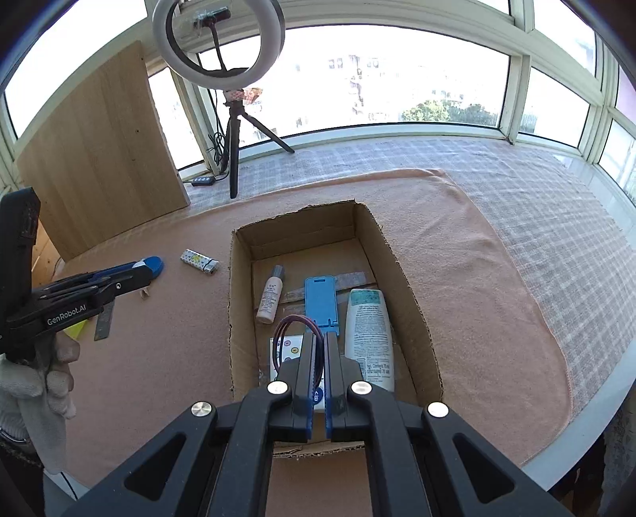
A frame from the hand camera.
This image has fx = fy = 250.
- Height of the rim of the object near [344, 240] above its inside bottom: 58 millimetres
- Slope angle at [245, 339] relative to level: 86 degrees
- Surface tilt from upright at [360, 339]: 79 degrees
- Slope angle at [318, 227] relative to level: 80 degrees
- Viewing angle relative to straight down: 40 degrees
